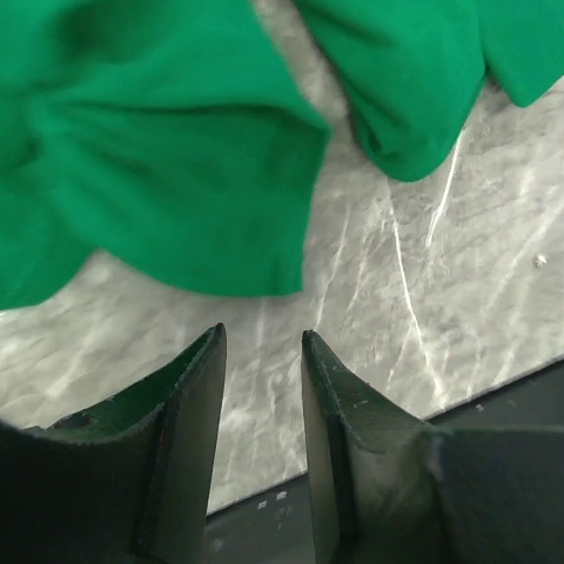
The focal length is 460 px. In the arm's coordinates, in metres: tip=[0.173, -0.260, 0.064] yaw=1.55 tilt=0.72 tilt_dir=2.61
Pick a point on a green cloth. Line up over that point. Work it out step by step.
Green cloth: at (413, 59)
Where the gripper would land: (225, 301)
Error right in the picture ~ 0.057 m
Error up in the picture ~ 0.089 m
Picture right, in the arm's axes = (cos(yaw), sin(yaw)) = (cos(1.55), sin(1.55)) = (0.021, 1.000)
Picture up, in the arm's axes = (-sin(yaw), cos(yaw)) = (-1.000, 0.021)
Move = error right * picture right + error up * picture up = 0.057 * (0.021, 1.000) + 0.089 * (-1.000, 0.021) = (-0.088, 0.059) m
New position = tip + move = (0.173, -0.260) + (-0.088, 0.059) = (0.085, -0.201) m
Length of the move = sqrt((-0.088)**2 + 0.059**2) = 0.106 m
Lined up already (within 0.02 m)? 0.106 >= 0.02, so no
